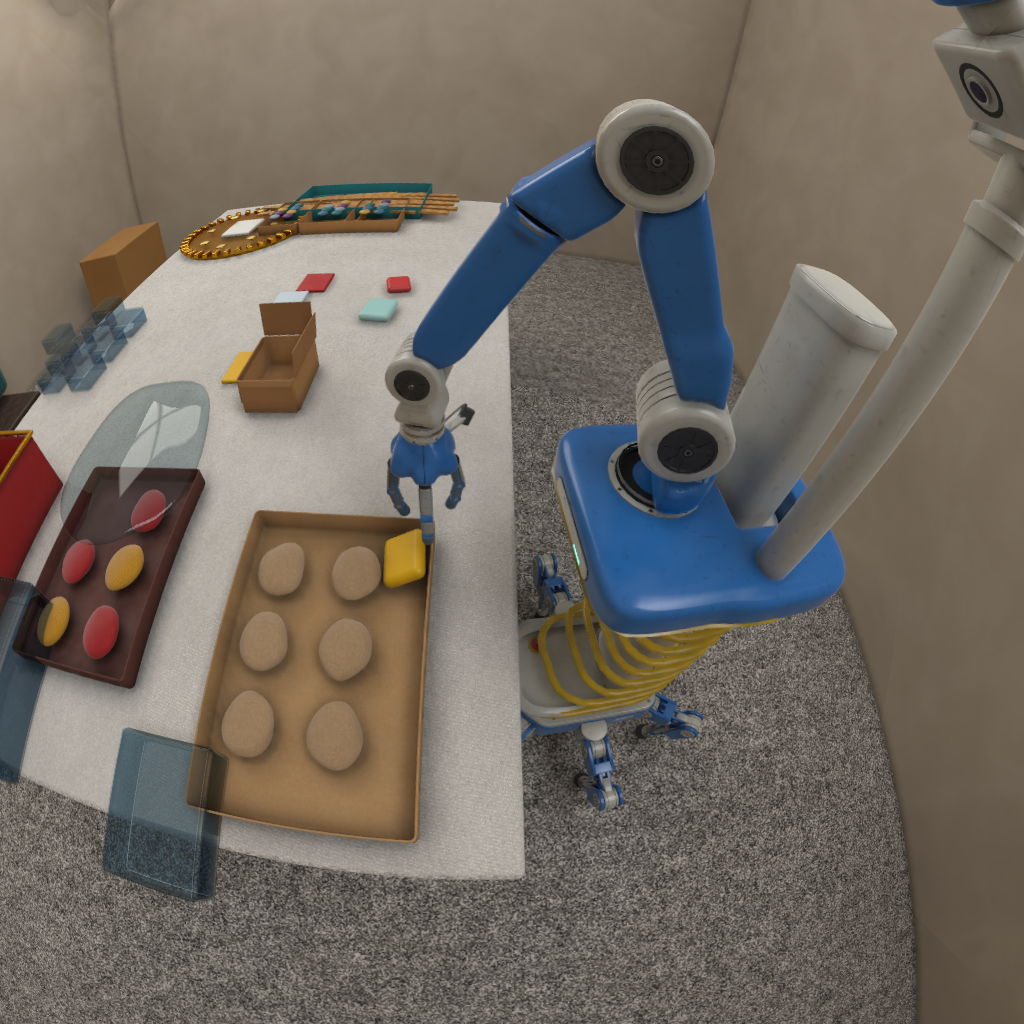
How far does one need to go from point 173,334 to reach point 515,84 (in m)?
2.785

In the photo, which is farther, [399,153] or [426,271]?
[399,153]

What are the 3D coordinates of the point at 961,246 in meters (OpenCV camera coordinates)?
(0.357, -0.211, 0.237)

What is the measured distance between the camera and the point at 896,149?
1.175m

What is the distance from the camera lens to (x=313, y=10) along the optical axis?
1829 millimetres

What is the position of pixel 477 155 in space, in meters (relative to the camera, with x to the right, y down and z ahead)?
(-0.239, -2.474, 2.827)

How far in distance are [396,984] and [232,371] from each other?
1.638 meters

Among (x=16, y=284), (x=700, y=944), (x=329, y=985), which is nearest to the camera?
(x=329, y=985)

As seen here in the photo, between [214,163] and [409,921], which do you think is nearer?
[409,921]

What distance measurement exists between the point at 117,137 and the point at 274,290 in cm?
320.3

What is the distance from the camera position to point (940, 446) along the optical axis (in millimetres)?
1250

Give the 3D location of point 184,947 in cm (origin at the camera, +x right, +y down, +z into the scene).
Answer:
(-90.9, 120.8, 77.5)

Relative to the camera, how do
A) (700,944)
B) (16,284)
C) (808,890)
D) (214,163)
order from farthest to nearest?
(214,163) → (16,284) → (808,890) → (700,944)

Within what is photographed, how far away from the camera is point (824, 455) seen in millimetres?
1925

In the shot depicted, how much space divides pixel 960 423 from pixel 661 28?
9.907 ft

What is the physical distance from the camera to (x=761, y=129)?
2084 millimetres

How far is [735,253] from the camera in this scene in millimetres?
2621

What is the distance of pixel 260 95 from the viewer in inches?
88.92

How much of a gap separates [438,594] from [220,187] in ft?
12.764

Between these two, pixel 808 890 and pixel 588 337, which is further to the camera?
pixel 588 337

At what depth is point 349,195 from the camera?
1.913 m

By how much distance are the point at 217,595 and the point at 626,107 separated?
861 millimetres

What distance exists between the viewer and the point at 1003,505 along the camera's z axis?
97.8cm
